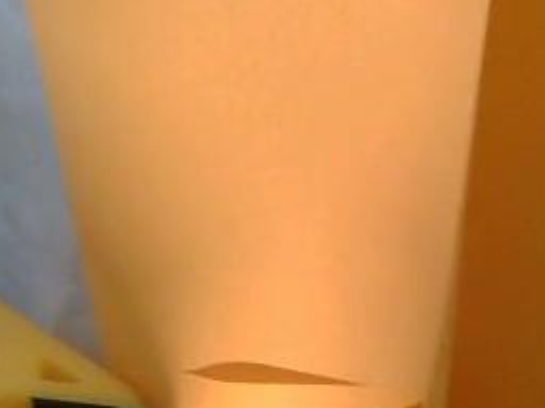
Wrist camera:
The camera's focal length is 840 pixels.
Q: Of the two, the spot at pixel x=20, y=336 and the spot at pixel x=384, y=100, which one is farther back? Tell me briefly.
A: The spot at pixel x=20, y=336 is further away.
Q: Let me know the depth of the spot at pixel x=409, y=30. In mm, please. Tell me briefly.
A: About 88 mm from the camera.
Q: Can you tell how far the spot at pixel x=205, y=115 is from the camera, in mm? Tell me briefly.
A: 111 mm, roughly.
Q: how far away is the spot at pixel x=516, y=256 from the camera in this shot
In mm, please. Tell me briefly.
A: The camera is 82 mm from the spot at pixel x=516, y=256.
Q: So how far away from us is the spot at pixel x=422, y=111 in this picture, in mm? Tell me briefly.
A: Estimated at 88 mm.
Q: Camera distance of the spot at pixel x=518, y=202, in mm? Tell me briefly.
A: It's about 81 mm away.
